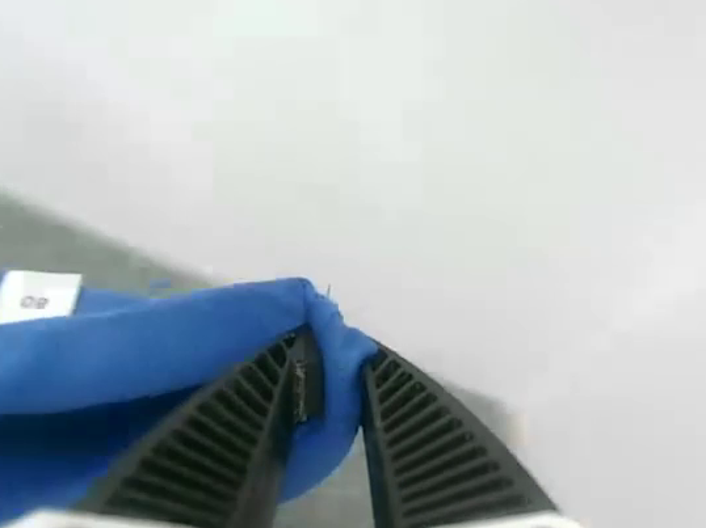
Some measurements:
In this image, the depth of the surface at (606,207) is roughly 54.5 cm.
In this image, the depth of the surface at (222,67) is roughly 47.5 cm.
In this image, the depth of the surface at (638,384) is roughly 60.1 cm.
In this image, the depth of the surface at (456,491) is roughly 8.7 cm.
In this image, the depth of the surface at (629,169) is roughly 51.6 cm.
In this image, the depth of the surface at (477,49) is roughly 45.0 cm.
